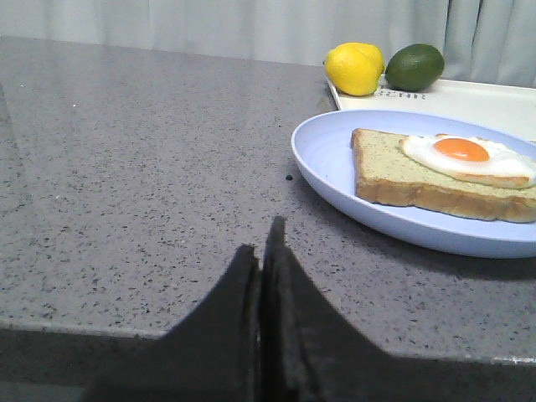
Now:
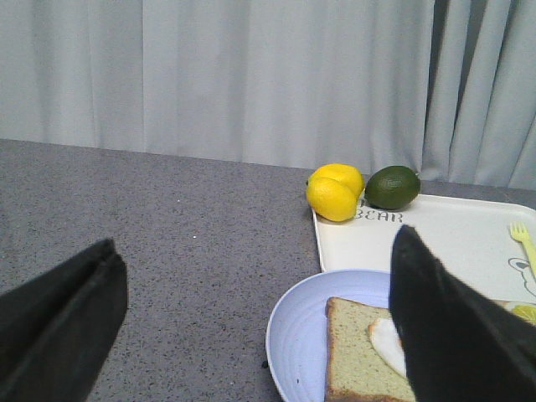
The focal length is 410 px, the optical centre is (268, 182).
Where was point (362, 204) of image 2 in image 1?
[382, 87]
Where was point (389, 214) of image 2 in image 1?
[411, 94]
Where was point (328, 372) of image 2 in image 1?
[359, 170]
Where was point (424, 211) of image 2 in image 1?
[446, 93]
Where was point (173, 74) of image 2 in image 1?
out of view
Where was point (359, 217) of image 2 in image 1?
[380, 95]
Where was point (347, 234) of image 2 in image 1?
[368, 104]
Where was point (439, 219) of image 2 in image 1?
[463, 100]
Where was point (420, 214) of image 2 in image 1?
[443, 95]
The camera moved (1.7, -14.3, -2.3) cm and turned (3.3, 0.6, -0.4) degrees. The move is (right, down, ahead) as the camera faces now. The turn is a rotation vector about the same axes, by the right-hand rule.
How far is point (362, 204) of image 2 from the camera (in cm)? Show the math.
Same point in image 1: (382, 87)
Lens distortion: small
Without the rotation = (382, 87) rotated by (-3.3, -0.6, 0.4) degrees = (377, 113)
Parallax in y = 113 − 204 = -91 px
Pixels from centre = 113 − 182 = -69 px
Depth = (focal length × move down − pixels from centre × move ahead) ÷ parallax = (410 × (-14.3) − (-69) × (-2.3)) ÷ (-91) = (-5863 − 158.7) ÷ (-91) = -6021.7 ÷ (-91) = 66.2 cm
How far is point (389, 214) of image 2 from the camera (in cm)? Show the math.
Same point in image 1: (411, 94)
Lens distortion: small
Without the rotation = (411, 94) rotated by (-3.3, -0.6, 0.4) degrees = (405, 120)
Parallax in y = 120 − 214 = -94 px
Pixels from centre = 120 − 182 = -62 px
Depth = (focal length × move down − pixels from centre × move ahead) ÷ parallax = (410 × (-14.3) − (-62) × (-2.3)) ÷ (-94) = (-5863 − 142.6) ÷ (-94) = -6005.6 ÷ (-94) = 63.9 cm
